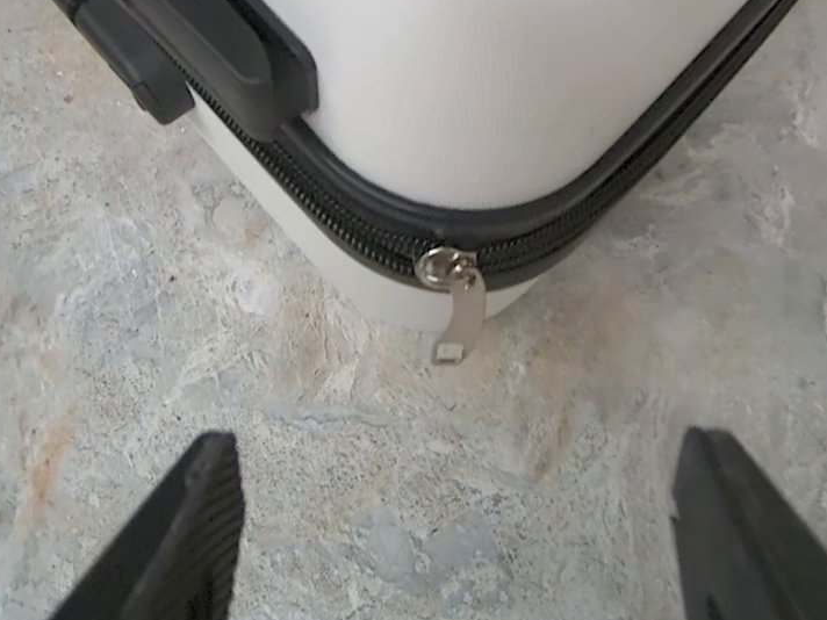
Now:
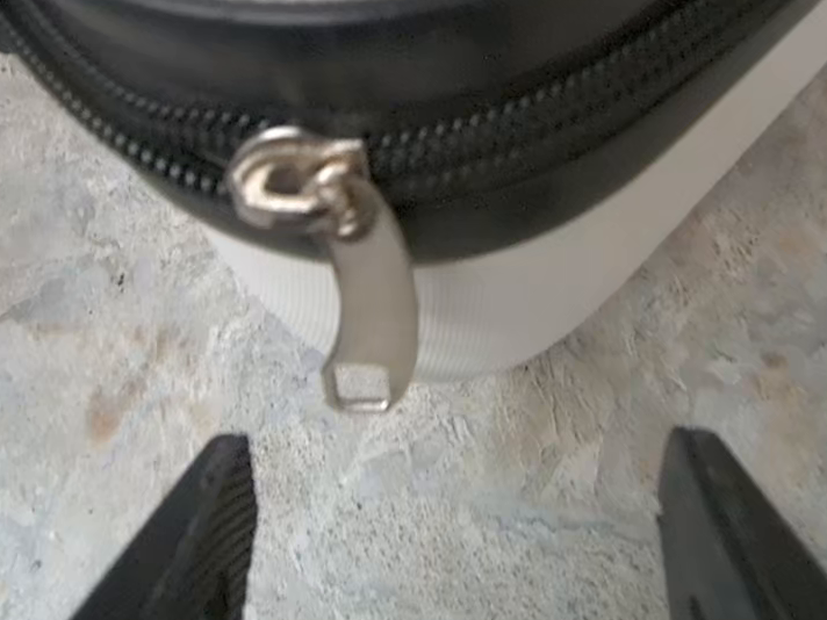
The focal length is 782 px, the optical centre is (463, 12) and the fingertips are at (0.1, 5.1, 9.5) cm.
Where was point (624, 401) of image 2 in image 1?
[375, 334]
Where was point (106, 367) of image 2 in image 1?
out of view
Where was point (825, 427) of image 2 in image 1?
[504, 344]
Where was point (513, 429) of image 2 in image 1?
[296, 357]
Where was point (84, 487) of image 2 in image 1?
out of view
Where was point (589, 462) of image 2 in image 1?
[347, 376]
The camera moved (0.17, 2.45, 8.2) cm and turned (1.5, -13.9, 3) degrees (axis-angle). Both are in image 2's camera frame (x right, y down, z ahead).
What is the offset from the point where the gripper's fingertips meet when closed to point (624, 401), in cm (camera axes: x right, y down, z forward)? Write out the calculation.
Same point in image 1: (375, 334)
Lens distortion: small, but non-square pixels can throw off triangulation
Estimated depth ≈ 19.4 cm
Right of the camera ≈ 4.0 cm
Down from the camera ≈ 9.0 cm
Offset = (right, down, depth) - fingertips = (4.0, 9.0, 19.4) - (0.1, 5.1, 9.5) = (3.9, 3.9, 9.9) cm
Is that point where the fingertips would close? no
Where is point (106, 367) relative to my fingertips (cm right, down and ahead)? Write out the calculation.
Same point in image 1: out of view, so can't triangulate
Estimated depth ≈ 21.0 cm
Right of the camera ≈ -9.6 cm
Down from the camera ≈ 8.9 cm
Offset = (right, down, depth) - fingertips = (-9.6, 8.9, 21.0) - (0.1, 5.1, 9.5) = (-9.7, 3.8, 11.5) cm
Is that point where the fingertips would close? no
